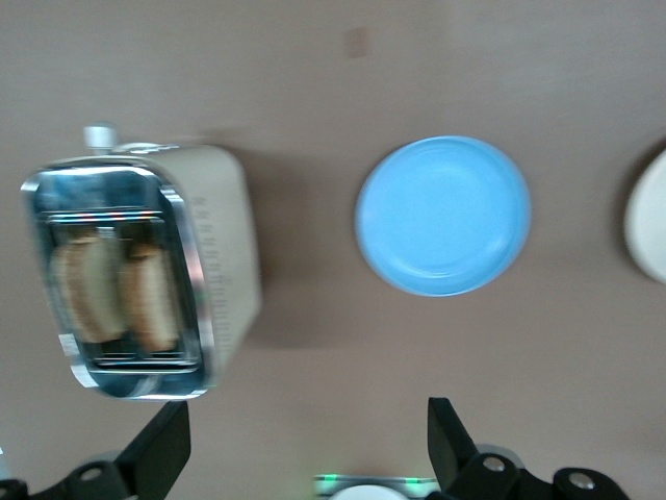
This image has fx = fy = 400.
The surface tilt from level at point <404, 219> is 3 deg.
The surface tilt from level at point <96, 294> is 87 deg.
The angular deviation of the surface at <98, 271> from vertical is 2 deg.
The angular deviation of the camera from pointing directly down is 19 deg.
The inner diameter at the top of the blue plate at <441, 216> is 0.189 meters.
